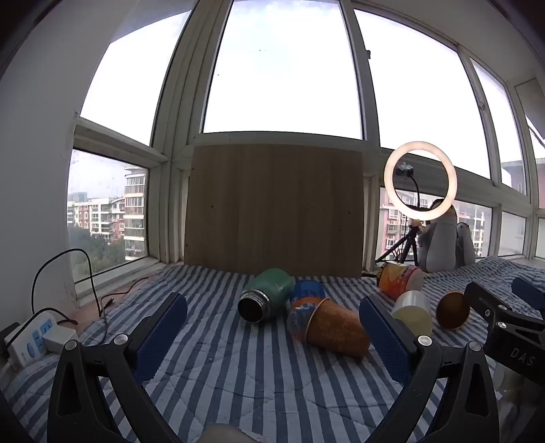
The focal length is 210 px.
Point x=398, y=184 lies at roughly 602 millimeters from the camera.
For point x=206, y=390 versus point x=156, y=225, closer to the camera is point x=206, y=390.
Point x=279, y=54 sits 620 millimeters from the camera.
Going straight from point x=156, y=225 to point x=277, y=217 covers 412 millimeters.
